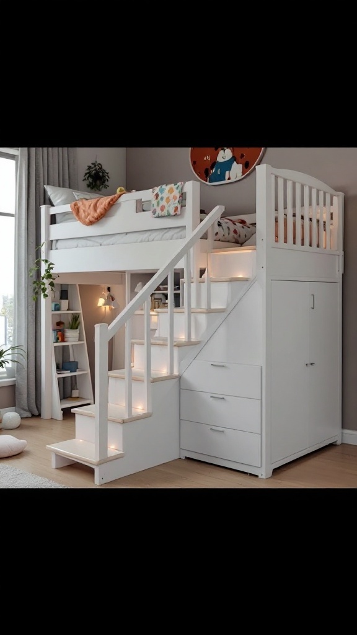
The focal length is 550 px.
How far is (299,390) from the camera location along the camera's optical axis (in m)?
3.60

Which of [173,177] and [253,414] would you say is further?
[173,177]

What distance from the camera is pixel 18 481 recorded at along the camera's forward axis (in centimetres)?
316

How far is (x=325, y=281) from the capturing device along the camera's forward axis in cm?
387

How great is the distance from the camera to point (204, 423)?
11.6 ft

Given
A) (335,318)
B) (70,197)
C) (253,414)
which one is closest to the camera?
(253,414)

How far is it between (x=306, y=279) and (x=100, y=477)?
5.89 ft

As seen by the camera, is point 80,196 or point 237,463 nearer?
point 237,463

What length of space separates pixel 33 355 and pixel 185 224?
2.04 metres

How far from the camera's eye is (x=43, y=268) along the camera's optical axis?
15.8 ft

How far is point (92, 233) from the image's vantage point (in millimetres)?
4234

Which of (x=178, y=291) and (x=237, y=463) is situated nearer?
(x=237, y=463)

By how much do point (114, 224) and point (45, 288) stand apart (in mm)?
977

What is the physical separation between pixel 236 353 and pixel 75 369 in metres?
2.18

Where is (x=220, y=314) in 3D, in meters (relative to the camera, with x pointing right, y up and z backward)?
(0.27, 0.02, -3.54)

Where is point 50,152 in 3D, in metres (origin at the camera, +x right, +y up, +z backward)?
(-1.15, 1.48, -4.99)

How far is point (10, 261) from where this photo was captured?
4820mm

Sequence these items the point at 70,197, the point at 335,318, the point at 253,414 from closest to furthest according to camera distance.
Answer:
the point at 253,414
the point at 335,318
the point at 70,197

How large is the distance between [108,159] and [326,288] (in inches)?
113

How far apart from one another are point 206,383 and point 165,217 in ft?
3.77

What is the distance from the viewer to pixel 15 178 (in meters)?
4.82

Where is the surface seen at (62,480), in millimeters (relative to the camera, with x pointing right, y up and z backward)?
(-668, -935, -3189)

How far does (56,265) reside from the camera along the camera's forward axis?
463cm
